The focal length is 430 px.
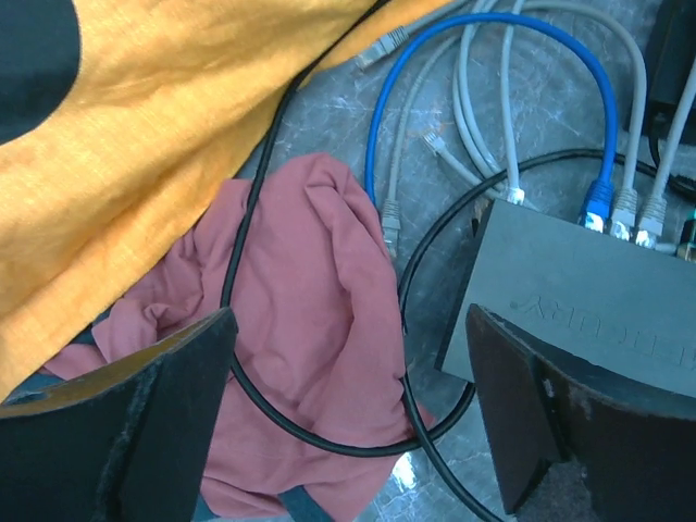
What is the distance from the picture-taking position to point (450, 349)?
0.232 metres

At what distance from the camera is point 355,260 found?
26.1cm

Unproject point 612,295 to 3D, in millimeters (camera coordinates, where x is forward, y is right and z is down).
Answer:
(227, 139, 17)

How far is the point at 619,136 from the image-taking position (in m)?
0.287

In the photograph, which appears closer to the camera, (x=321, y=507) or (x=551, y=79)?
(x=321, y=507)

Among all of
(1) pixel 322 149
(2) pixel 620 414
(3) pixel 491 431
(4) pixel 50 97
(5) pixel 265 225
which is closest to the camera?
(2) pixel 620 414

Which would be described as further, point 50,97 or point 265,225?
point 265,225

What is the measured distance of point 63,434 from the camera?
0.062m

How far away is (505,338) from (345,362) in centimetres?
13.6

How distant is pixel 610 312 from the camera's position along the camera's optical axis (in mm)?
226

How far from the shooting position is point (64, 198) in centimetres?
24.2

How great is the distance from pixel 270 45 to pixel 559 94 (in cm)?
20.6

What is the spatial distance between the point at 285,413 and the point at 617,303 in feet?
0.659

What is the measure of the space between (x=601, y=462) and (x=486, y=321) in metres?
0.065

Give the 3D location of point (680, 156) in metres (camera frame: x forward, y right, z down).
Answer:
(0.277, 0.215, -0.070)

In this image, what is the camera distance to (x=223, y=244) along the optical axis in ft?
0.955

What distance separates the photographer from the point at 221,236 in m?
0.292
